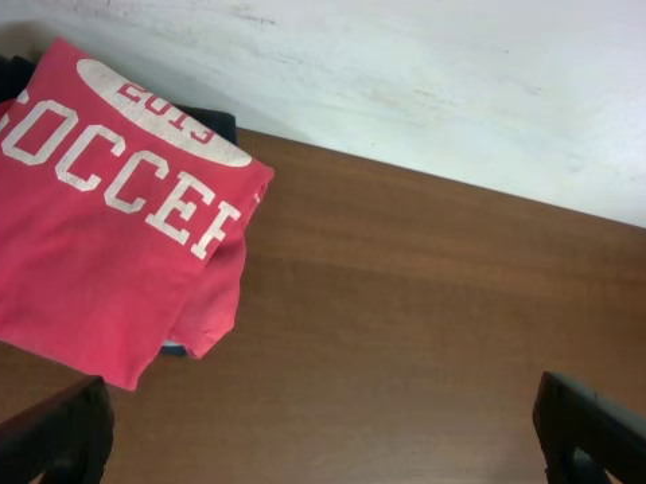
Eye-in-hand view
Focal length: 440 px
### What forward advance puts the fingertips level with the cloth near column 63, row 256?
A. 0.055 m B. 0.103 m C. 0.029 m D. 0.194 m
D. 0.194 m

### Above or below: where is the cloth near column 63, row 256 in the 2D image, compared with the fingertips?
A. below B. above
B. above

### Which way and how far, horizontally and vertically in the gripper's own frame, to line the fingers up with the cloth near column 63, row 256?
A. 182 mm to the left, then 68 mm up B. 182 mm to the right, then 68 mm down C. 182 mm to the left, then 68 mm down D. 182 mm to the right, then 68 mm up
C. 182 mm to the left, then 68 mm down

